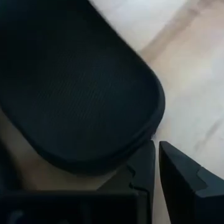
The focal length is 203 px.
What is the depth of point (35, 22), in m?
0.136
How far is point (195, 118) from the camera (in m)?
0.143
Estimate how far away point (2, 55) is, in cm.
12.3
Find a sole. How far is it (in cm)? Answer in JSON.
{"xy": [55, 87], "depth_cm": 11.6}
